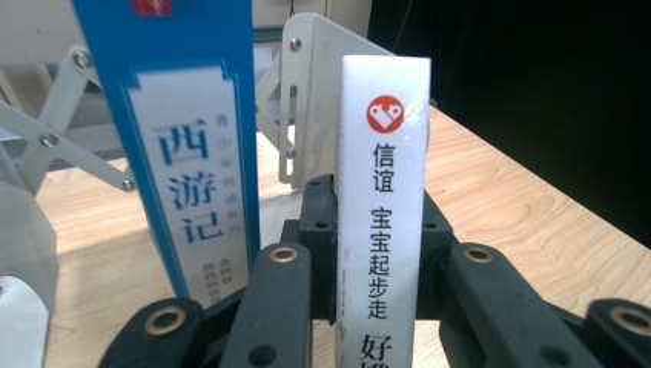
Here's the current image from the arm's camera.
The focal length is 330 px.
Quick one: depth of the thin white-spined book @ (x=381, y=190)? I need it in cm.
7.0 cm

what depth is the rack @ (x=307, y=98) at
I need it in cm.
27.6 cm

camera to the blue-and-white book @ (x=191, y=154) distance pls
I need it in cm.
7.6 cm

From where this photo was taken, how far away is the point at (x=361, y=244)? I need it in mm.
73 mm

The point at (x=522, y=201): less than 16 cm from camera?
No

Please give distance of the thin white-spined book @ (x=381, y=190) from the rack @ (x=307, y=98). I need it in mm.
220 mm

